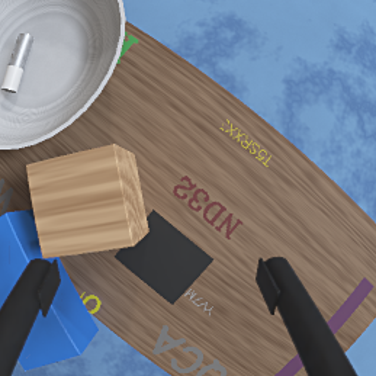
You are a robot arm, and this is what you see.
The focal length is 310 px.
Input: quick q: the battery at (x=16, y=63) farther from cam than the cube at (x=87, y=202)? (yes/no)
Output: yes
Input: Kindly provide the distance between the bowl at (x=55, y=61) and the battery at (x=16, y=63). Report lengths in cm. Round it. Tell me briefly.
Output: Around 3 cm.
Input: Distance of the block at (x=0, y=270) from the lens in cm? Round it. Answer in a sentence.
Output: I'd say 19 cm.
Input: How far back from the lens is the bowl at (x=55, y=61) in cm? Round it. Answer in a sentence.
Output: The camera is 22 cm from the bowl at (x=55, y=61).
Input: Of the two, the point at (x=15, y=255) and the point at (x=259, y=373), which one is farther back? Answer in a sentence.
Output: The point at (x=259, y=373) is the more distant one.
